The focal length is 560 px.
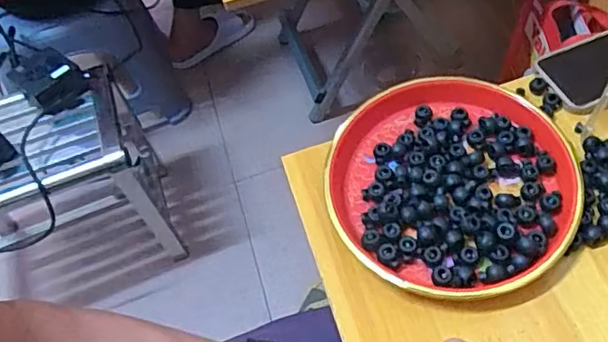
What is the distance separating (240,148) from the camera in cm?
113.5

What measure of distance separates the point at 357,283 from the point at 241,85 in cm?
81.0

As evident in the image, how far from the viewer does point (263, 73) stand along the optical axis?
48.17 inches

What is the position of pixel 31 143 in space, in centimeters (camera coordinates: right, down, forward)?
(-34.7, -4.1, 79.9)

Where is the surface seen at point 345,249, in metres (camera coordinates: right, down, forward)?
(0.038, 0.065, 0.483)

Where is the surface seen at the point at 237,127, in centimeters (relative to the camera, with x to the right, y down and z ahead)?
(-12.7, -9.2, 116.2)

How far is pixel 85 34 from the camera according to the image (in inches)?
37.53

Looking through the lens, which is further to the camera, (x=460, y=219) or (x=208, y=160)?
(x=208, y=160)

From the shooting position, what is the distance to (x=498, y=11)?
100.5 centimetres

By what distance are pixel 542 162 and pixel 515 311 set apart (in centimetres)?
13.4

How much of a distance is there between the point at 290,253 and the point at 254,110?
0.322 meters

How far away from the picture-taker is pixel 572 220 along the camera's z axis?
17.38 inches

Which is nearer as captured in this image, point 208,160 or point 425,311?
point 425,311

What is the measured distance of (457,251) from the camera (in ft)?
1.511

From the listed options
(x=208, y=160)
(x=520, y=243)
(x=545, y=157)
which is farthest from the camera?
(x=208, y=160)

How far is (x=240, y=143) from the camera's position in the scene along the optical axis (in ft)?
3.742

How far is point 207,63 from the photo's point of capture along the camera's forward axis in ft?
4.087

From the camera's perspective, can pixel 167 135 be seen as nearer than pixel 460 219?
No

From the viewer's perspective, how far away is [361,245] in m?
0.475

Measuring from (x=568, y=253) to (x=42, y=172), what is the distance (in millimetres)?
646

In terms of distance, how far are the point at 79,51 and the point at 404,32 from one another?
572 mm

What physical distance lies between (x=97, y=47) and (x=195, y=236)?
0.359m

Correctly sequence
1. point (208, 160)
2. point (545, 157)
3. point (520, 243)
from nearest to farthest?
point (520, 243) < point (545, 157) < point (208, 160)
